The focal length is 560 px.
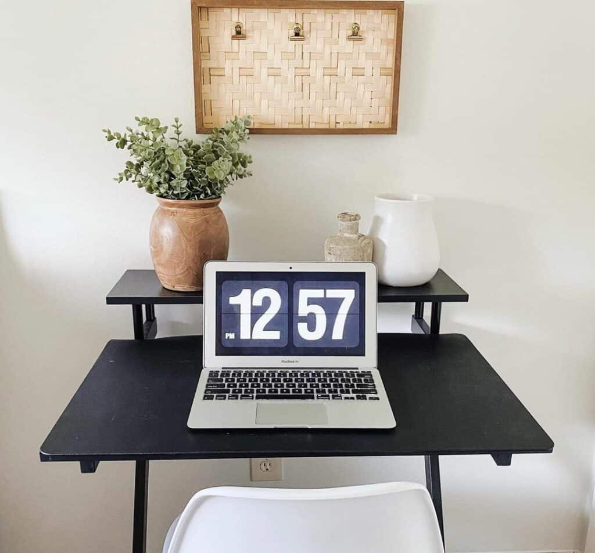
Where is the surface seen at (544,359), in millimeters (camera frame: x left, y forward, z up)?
(-630, 1438, -212)

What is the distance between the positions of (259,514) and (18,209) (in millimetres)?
897

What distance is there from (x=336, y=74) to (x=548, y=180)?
55 cm

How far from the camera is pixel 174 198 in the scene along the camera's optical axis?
1104 mm

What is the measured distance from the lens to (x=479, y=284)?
137 cm

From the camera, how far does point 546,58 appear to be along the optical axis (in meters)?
1.23

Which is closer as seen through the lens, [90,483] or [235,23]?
[235,23]

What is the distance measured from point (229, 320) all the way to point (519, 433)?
0.55 meters

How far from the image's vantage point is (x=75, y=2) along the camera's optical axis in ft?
3.76

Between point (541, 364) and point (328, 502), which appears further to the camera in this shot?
point (541, 364)

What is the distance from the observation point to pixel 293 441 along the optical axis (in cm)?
89

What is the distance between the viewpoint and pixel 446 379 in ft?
3.54

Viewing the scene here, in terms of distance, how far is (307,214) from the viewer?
1.30 m

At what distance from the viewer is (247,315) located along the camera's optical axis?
109 centimetres

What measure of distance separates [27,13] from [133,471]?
1.09 m

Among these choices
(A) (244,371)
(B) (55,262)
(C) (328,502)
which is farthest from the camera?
(B) (55,262)

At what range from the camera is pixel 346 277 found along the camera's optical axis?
109cm

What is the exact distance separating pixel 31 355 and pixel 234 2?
93cm

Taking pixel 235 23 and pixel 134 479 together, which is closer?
pixel 235 23

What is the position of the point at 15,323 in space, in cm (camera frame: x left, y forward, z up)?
(66, 133, -11)

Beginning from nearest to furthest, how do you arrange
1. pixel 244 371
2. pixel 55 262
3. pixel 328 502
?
pixel 328 502 < pixel 244 371 < pixel 55 262

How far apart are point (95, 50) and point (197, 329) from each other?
655mm

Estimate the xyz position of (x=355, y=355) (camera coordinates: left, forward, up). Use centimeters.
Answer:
(-11, 109, -15)
